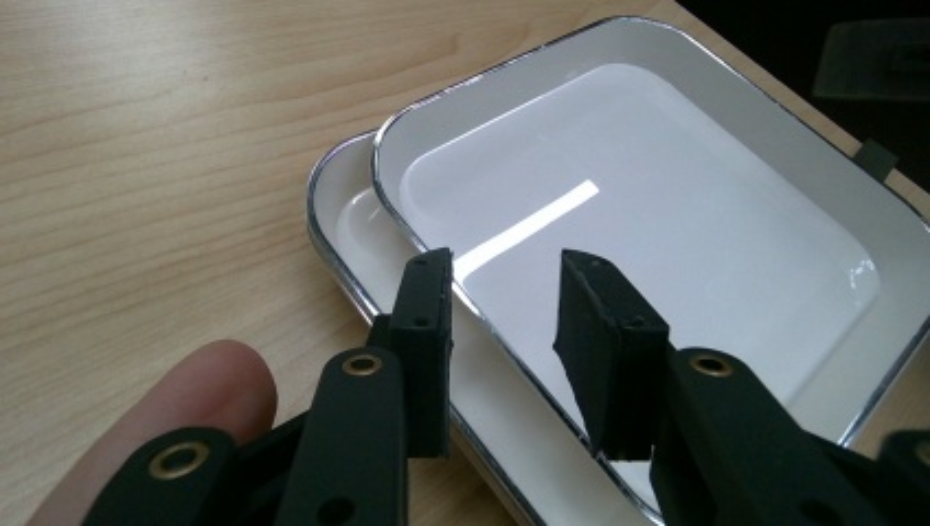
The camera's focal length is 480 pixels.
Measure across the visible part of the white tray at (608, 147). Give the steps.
Physical size: about 16.5 cm
Edge pixels: (450, 90), (863, 413)
Size in pixels = sqrt((863 - 450)^2 + (413 - 90)^2) = 524 px
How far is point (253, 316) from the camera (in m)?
0.14
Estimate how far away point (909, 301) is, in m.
0.17
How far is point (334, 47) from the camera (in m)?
0.21
